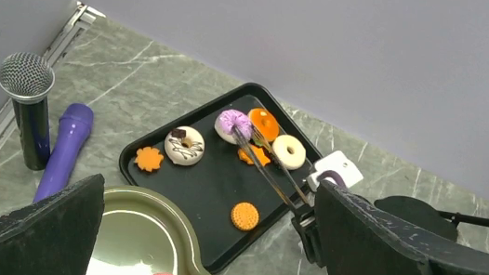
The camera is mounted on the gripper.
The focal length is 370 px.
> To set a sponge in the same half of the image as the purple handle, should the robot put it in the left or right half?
left
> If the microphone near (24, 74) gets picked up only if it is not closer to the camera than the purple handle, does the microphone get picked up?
no
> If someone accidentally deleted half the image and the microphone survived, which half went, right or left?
right
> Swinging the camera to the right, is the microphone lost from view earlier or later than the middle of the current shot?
earlier
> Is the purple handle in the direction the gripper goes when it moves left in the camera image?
yes
